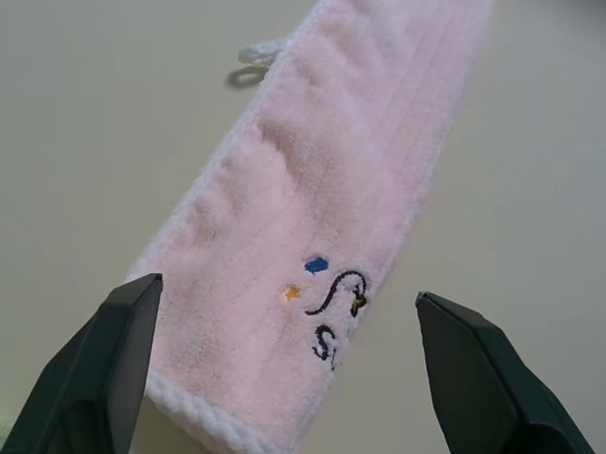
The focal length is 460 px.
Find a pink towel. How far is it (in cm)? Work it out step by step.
Position in the image: (273, 255)
Edges: (219, 146), (398, 251)
Span in the image = √((398 - 219)² + (251 - 146)²) = 208 px
Physical span ≈ 10.5 cm
Distance = focal length · physical span / span in the image = 460 · 10.5 / 208 = 23.2 cm
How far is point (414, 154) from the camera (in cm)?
24.8
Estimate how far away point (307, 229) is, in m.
0.220
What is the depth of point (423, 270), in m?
0.238
